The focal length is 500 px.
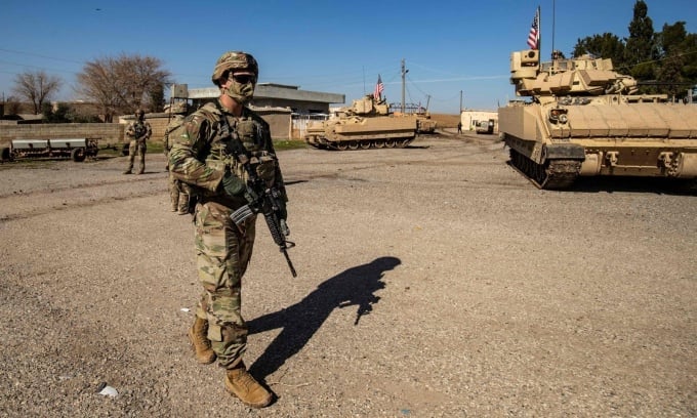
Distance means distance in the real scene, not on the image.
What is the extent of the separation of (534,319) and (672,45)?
44.0 metres

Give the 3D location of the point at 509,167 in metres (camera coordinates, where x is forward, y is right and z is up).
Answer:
(16.33, 5.25, 1.35)

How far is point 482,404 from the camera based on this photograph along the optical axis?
2.89 metres

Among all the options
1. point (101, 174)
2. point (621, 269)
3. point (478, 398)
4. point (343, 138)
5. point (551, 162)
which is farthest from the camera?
point (343, 138)

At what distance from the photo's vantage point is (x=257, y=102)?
147 ft

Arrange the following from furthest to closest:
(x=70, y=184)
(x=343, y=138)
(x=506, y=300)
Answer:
(x=343, y=138), (x=70, y=184), (x=506, y=300)

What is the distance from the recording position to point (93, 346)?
3623mm

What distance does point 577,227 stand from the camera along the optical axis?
289 inches

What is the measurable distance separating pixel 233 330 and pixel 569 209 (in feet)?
24.2

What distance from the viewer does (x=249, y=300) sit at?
457 centimetres

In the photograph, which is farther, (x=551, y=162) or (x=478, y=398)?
(x=551, y=162)

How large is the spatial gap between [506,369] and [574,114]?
27.0 ft

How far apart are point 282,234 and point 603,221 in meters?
6.26

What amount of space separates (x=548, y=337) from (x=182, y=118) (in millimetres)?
3021

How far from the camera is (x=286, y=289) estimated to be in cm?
488

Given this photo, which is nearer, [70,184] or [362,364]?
[362,364]

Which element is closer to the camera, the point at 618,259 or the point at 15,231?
the point at 618,259

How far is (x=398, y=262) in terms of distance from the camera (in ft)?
18.9

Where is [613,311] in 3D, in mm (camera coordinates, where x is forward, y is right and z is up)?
(4246, 2240, -871)

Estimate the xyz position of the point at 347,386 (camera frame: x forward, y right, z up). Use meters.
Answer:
(3.10, 0.00, -1.10)

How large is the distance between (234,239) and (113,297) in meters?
2.26

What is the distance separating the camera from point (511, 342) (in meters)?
3.67

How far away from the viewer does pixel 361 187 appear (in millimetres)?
11641
